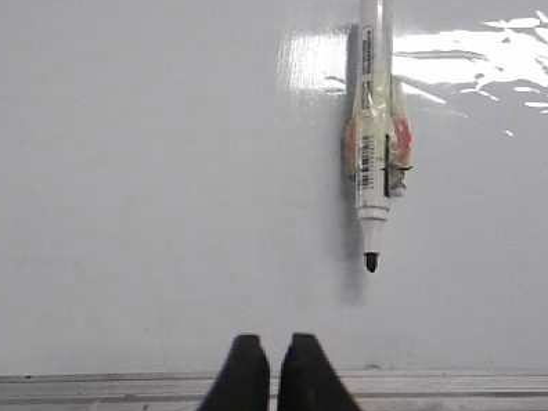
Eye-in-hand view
The spot at [353, 343] sits 11.4 inches from the camera.
The z-distance from the camera to the spot at [90, 188] is 12.0 inches.
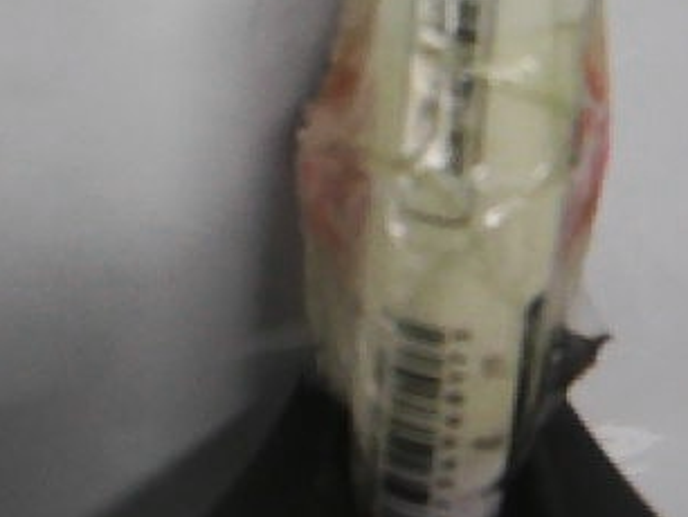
The spot at [464, 261] sits 3.2 inches from the camera.
The z-distance from the camera to the spot at [547, 129] is 3.1 inches.
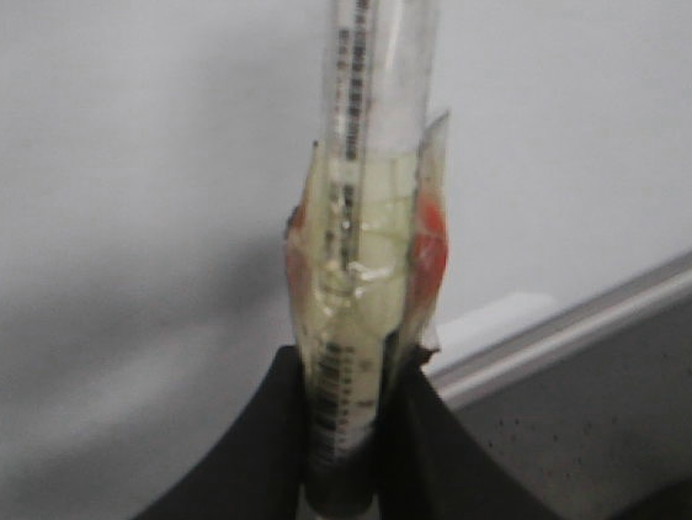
The spot at [17, 409] sits 7.0 inches from the camera.
The z-distance from the camera to the spot at [479, 375] is 8.4 inches.
